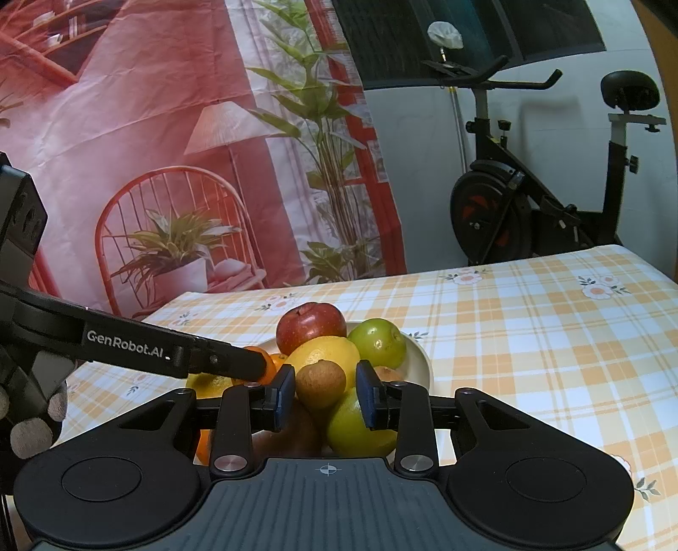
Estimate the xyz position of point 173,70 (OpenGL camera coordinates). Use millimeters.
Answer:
(-389, 579, -585)

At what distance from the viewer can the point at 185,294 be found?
2.275ft

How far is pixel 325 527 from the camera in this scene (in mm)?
42

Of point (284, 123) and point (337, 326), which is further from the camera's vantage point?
point (284, 123)

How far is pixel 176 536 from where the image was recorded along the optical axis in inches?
1.41

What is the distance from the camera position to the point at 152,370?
0.372 ft

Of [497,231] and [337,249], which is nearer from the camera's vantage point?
[337,249]

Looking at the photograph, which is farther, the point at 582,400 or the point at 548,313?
the point at 548,313

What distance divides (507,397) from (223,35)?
99.5 cm

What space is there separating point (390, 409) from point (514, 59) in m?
1.660

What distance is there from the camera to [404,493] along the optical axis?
0.049 metres

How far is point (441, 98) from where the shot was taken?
4.264 feet

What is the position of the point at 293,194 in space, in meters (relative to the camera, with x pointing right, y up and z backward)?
(-0.087, 0.282, -0.844)

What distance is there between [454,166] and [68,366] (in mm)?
1664

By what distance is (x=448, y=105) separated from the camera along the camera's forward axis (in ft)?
4.316

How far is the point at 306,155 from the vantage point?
837 millimetres

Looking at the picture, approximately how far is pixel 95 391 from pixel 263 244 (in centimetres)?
58.0
